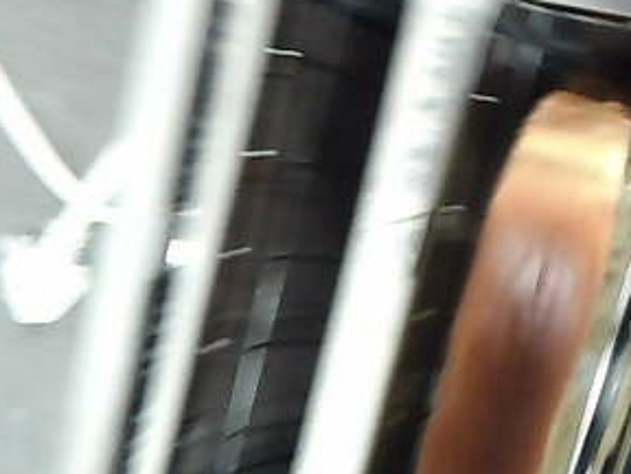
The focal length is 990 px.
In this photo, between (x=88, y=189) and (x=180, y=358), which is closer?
(x=180, y=358)

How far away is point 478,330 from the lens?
0.178m

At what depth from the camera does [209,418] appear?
0.261 metres

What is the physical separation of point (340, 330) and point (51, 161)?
32.6 cm

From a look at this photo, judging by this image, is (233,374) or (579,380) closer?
(579,380)

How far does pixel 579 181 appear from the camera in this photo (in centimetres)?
17.4

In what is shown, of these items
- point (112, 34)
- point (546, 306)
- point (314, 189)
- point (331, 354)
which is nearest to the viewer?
point (546, 306)

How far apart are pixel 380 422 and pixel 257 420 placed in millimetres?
66

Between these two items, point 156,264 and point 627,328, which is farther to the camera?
point 156,264

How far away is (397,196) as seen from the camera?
217 millimetres

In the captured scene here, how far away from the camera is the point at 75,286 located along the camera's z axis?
498mm

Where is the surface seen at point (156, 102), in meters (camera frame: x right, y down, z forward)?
(-0.039, -0.033, 0.252)

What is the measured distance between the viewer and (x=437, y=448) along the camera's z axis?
0.598 feet

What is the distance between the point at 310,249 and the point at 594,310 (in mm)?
117

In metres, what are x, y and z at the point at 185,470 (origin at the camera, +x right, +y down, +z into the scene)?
(-0.034, 0.061, 0.258)

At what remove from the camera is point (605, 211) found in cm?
17.3

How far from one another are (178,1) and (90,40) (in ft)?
0.880

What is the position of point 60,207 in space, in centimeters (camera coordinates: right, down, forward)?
(-12.8, -1.4, 51.2)

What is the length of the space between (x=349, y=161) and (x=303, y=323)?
0.048 m

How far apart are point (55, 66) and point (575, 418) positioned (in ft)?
1.277

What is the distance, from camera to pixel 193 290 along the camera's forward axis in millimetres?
250

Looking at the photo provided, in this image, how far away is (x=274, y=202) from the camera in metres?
0.262

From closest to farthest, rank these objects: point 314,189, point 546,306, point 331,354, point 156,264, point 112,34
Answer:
1. point 546,306
2. point 331,354
3. point 156,264
4. point 314,189
5. point 112,34
